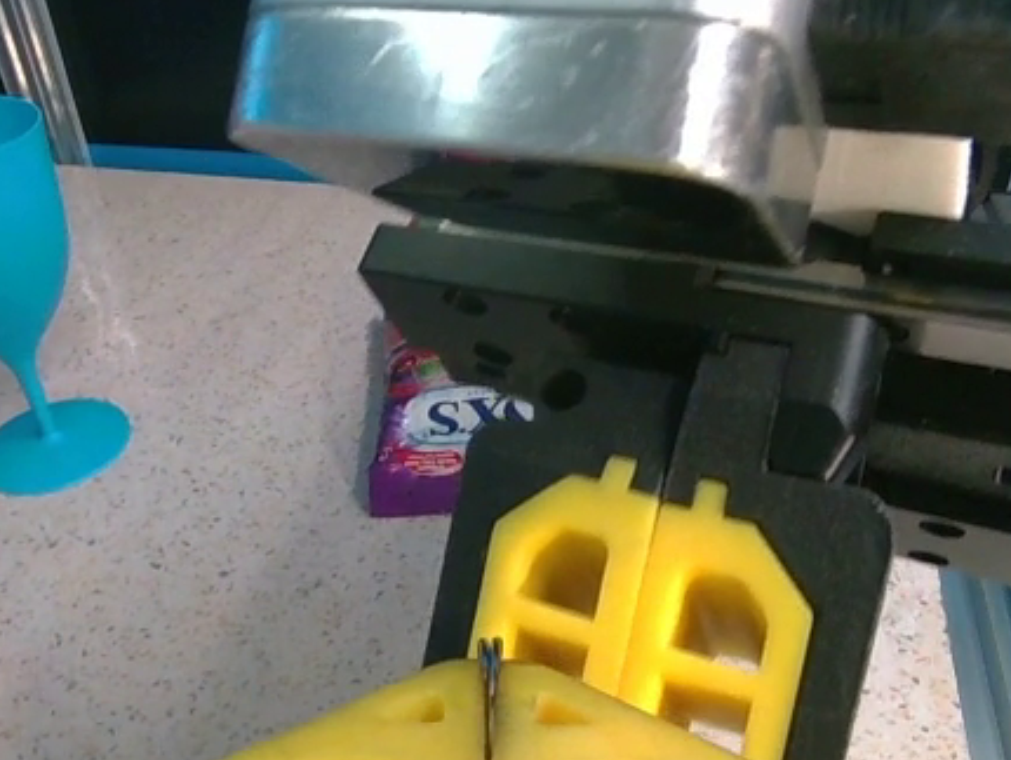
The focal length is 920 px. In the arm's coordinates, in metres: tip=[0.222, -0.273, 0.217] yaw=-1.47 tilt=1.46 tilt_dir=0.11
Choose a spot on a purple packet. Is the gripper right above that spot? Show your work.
Purple packet: pixel (433, 412)
Where the gripper would land: (489, 718)
Offset right in the image ≈ -0.036 m
Offset up in the image ≈ 0.292 m
Image right, in the arm's axes = (cos(yaw), sin(yaw)) = (cos(-1.47), sin(-1.47)) = (0.101, -0.995)
Image up, in the arm's axes = (-sin(yaw), cos(yaw)) = (0.995, 0.101)
Move = offset right × image right + offset up × image up = -0.036 × (0.101, -0.995) + 0.292 × (0.995, 0.101) = (0.287, 0.065) m
New position = tip + move = (0.222, -0.273) + (0.287, 0.065) = (0.509, -0.208) m
Length of the move = √(0.287² + 0.065²) = 0.294 m
Lined up (within 0.02 m)? 0.294 ≥ 0.02, so no
